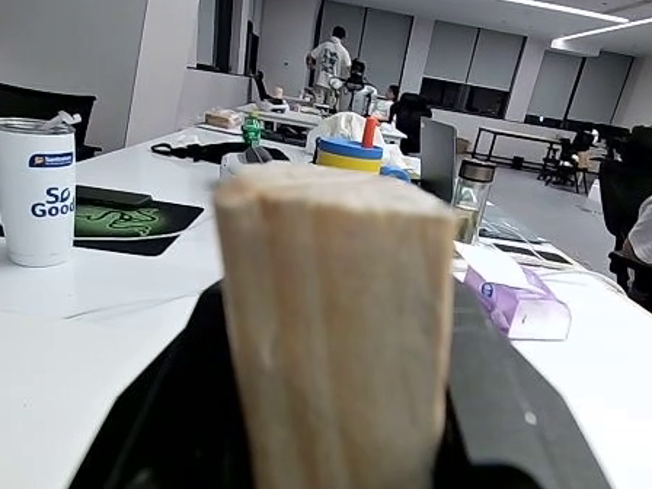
Input: Which one's nearer, the surface at [89, 232] or the surface at [604, 285]?
Output: surface at [89, 232]
Input: ok so the surface at [469, 296] and the surface at [464, 185], which one is further away from the camera in this shot
Output: surface at [464, 185]
Input: From the camera, how far is the surface at [44, 453]? (in centimetres) Number only.
Output: 29.2
Input: Tell me how far into the scene the surface at [578, 334] sits, measured from the camera. (in centimetres) Number only.
Output: 59.3
Input: I need to know: is the surface at [574, 278] over 60cm from the camera?
Output: Yes
Input: Calculate the distance from the surface at [578, 334] to the surface at [574, 278]. (in centimetres) Number only.
Output: 25.3
